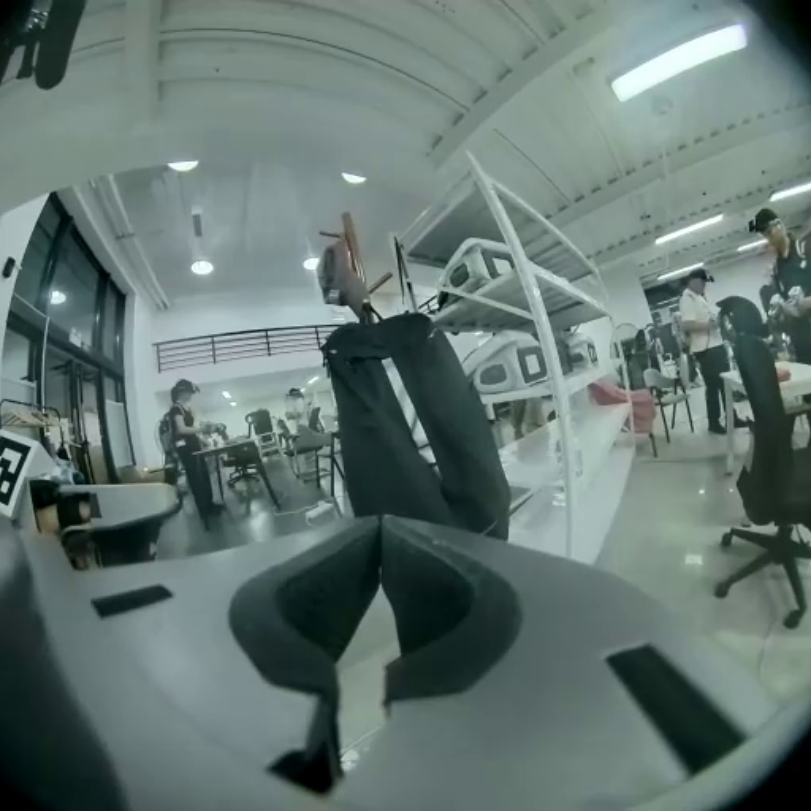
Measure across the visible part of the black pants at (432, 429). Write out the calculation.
Real span ≈ 27.0 cm
Edges: (342, 444), (485, 421)
Apparent span = √((485 - 342)² + (444 - 421)²) = 145 px
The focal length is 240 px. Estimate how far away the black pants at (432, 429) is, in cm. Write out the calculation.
Distance from the camera = focal length × real span / apparent span = 240 × 27.0 / 145 = 44.7 cm
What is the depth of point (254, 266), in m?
4.775
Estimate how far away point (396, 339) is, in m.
0.531
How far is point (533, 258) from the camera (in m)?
1.334
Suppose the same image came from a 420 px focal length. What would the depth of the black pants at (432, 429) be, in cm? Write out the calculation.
Distance from the camera = focal length × real span / apparent span = 420 × 27.0 / 145 = 78.2 cm
